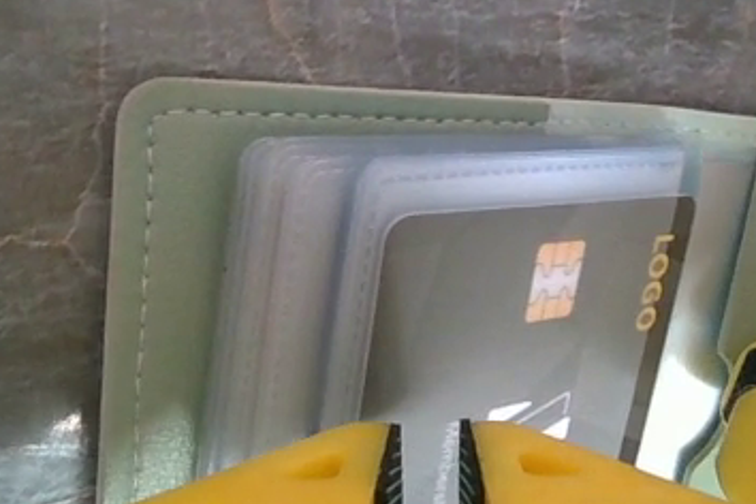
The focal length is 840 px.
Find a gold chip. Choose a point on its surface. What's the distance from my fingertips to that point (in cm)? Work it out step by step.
Where the fingertips would meet: pixel (429, 460), depth ≈ 9.4 cm
Gold chip: pixel (558, 272), depth ≈ 10.9 cm
Forward = object depth − fingertip depth = 10.9 − 9.4 = 1.5 cm
Right of the fingertips ≈ 1.7 cm
Down from the fingertips ≈ -1.9 cm
Straight-line distance = √(forward² + right² + down²) = √(1.5² + 1.7² + (-1.9)²) = 3.0 cm
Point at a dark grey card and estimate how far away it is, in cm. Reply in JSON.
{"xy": [494, 319], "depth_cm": 10.5}
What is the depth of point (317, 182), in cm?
9.1
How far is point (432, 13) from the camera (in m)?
0.11
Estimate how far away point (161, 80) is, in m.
0.09
